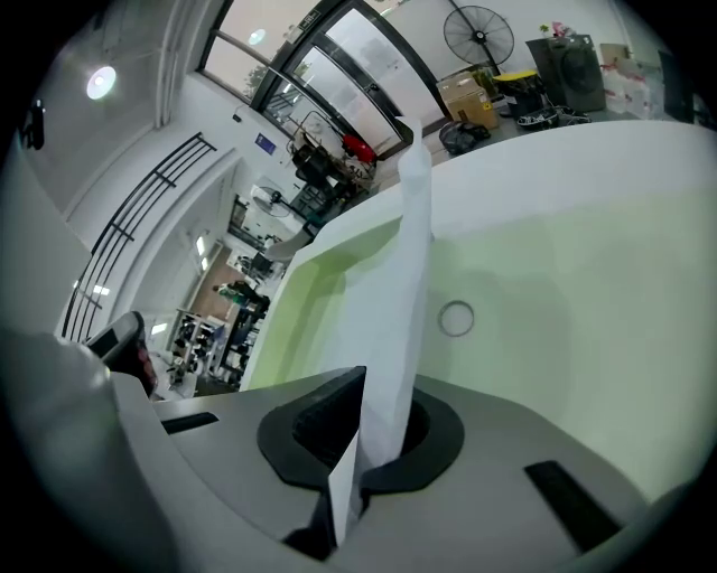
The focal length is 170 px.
Input: Is the surface at (314,316) or is the surface at (239,182) the farther one from the camera?
Options: the surface at (239,182) | the surface at (314,316)
Output: the surface at (239,182)
Input: Estimate how far the surface at (305,225) lies from the surface at (245,159) in the physical scene.
Options: 1.7 metres | 0.9 metres | 0.5 metres | 3.4 metres
Output: 3.4 metres
Input: I want to know how far the surface at (220,378) is from the camera.
Options: 0.8 metres | 2.2 metres | 1.3 metres
Output: 2.2 metres
Input: Of the surface at (499,289) and the surface at (245,159), which is a longer way from the camera?
Options: the surface at (499,289) | the surface at (245,159)
Output: the surface at (245,159)
Input: Which is at less depth: the surface at (305,225) or the surface at (355,315)?
Options: the surface at (305,225) | the surface at (355,315)
Output: the surface at (355,315)
Input: Distance, the surface at (314,316) to the surface at (239,182)?
Options: 10.9 metres | 5.1 metres | 49.9 metres | 23.3 metres
Output: 5.1 metres
